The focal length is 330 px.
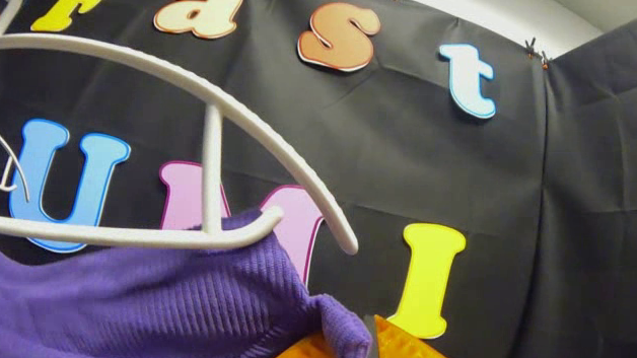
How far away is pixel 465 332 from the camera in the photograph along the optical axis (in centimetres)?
64.6

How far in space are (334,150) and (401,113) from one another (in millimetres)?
202

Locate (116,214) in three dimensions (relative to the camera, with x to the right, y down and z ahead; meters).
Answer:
(-0.403, 0.082, 0.554)

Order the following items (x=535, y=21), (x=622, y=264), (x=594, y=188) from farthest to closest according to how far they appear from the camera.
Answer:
(x=535, y=21) → (x=594, y=188) → (x=622, y=264)

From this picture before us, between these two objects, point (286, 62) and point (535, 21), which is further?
point (535, 21)

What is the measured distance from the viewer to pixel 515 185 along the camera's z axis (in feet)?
2.514

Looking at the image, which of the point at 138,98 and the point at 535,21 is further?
the point at 535,21

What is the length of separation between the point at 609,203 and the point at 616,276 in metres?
0.223

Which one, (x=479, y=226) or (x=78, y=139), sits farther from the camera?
(x=479, y=226)

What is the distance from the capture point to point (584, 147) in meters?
0.714

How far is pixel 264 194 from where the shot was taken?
0.626 metres

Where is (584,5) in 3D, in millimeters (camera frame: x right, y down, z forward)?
(1840, -1401, 1400)

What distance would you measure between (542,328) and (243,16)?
1.206m

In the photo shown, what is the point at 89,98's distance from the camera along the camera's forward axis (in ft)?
1.904

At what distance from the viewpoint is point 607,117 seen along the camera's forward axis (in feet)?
2.146

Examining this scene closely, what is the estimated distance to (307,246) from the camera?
0.616 m

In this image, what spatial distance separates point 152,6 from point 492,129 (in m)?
0.995

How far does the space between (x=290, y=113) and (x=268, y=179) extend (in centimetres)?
16.9

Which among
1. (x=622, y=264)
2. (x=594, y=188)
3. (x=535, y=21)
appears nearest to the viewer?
(x=622, y=264)

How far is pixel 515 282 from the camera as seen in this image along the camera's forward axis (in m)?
0.702

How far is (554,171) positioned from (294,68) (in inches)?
31.95

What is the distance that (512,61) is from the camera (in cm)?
89.5

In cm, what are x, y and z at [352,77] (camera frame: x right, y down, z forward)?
(7.6, -27.1, 73.0)
